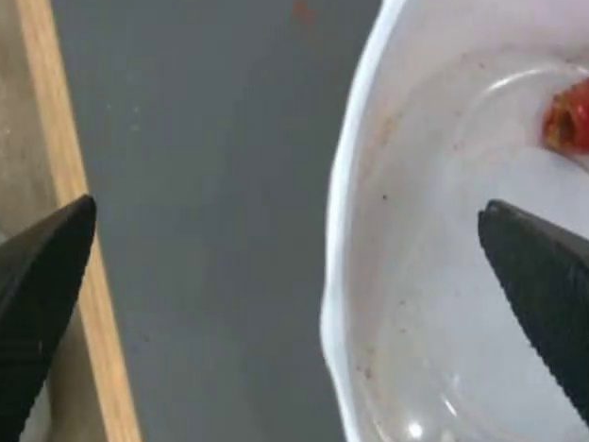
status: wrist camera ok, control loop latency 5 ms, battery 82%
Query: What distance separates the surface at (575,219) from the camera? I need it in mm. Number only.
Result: 246
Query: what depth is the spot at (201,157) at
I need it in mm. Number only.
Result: 229
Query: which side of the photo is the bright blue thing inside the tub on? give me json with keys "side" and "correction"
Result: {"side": "right", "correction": "the thing in the tub is red, not blue"}
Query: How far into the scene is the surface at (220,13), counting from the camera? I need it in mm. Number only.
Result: 236
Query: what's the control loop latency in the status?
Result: 5 ms
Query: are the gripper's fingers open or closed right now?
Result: open
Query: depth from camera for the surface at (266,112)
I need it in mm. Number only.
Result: 234
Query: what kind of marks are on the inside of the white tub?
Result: small dark specks and brownish smudges
